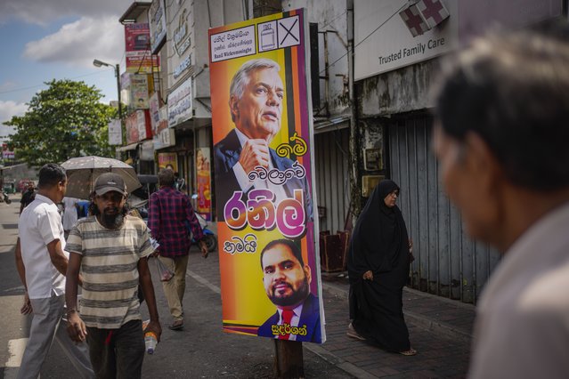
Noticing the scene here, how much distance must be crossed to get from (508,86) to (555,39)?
0.14 m

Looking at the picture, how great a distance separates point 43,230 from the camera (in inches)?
169

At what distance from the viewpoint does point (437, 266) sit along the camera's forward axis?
26.4ft

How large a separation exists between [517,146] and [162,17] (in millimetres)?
21125

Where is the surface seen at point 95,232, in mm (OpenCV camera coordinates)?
(-1253, 287, 3729)

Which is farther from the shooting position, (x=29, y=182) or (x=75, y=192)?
(x=29, y=182)

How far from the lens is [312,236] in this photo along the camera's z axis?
4.70 meters

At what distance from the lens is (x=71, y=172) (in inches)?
321

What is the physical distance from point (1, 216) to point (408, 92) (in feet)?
92.7

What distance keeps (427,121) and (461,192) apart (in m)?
7.16

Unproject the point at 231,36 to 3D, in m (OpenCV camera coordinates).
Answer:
(-0.47, -1.35, 4.93)

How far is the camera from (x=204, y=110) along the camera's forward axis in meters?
15.4

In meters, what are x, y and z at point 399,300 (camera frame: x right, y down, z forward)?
(1.25, 1.21, 6.12)

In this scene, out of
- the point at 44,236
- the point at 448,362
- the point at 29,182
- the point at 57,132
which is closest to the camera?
the point at 44,236

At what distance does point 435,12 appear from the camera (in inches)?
272

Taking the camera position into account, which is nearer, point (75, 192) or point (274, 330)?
point (274, 330)

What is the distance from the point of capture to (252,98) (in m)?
4.82

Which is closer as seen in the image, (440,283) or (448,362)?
(448,362)

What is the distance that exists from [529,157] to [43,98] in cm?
4318

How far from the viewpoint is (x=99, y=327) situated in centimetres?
374

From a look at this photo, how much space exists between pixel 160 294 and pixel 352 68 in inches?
191

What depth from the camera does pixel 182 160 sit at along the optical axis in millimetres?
23031

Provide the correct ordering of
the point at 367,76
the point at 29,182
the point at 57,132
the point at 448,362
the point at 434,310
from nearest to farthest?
the point at 448,362 → the point at 434,310 → the point at 367,76 → the point at 29,182 → the point at 57,132
